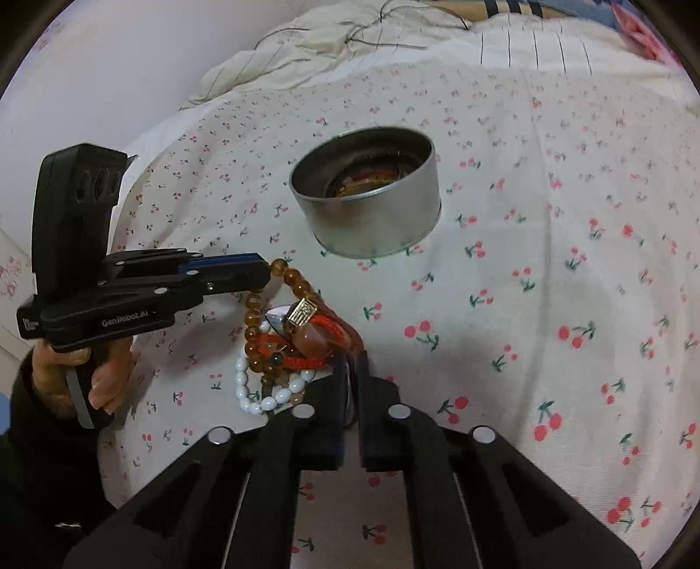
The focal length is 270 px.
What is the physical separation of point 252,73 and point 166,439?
0.80 meters

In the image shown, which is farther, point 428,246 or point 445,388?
point 428,246

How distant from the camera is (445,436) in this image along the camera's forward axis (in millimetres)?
70

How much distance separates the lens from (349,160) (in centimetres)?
20.0

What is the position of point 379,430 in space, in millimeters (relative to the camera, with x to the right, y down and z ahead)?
(9, 41, 72)

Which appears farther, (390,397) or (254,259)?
(254,259)

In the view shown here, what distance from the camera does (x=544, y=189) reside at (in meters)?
0.13

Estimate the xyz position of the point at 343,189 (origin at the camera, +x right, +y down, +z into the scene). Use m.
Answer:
(-0.006, -0.083, 0.204)

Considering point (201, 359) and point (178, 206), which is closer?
point (201, 359)

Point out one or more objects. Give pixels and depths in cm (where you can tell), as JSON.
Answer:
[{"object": "gold charm", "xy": [302, 313], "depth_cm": 13.8}, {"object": "red cord bracelet", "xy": [337, 328]}, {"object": "white bead bracelet", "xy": [242, 387]}, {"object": "tin", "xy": [376, 228], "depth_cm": 15.2}, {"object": "pale wall", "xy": [109, 65]}]

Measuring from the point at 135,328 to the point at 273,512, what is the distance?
10.4 cm

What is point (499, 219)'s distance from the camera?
5.60 inches

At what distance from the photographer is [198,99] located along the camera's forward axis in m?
0.52

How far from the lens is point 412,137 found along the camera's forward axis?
0.545 feet

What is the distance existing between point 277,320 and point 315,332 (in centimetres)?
2.3

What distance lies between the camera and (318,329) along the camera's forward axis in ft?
0.44

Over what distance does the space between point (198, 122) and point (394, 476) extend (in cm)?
59.8

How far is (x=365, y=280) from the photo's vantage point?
0.16 m
